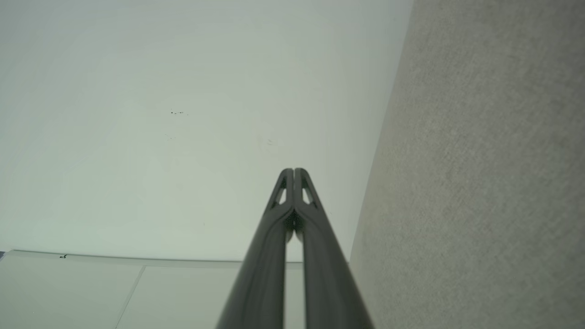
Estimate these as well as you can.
Q1. what depth is the point at <130, 19> at
(Unit: centimeters) Answer in a sentence.
A1. The z-distance from the camera to the point at <130, 19> is 48.6 centimetres.

Q2. Report the depth value at the point at <257, 50>. (Unit: centimeters) Answer in a sentence.
A2. From the viewpoint of this photo, the point at <257, 50> is 50.7 centimetres away.

Q3. What's the camera's distance to the point at <236, 58>, in centimeters? Answer in a sentence.
A3. The distance from the camera to the point at <236, 58> is 52.1 centimetres.

Q4. Let me know the depth of the point at <199, 70>. (Unit: centimeters) Answer in a sentence.
A4. The distance from the camera to the point at <199, 70> is 54.4 centimetres.

Q5. Depth of the point at <385, 178> from the viewer, in centimeters? Answer in a sentence.
A5. In camera coordinates, the point at <385, 178> has a depth of 35.9 centimetres.

Q6. What depth does the camera see the point at <217, 11> at, in centimeters? Answer in a sentence.
A6. The point at <217, 11> appears at a camera distance of 46.8 centimetres.

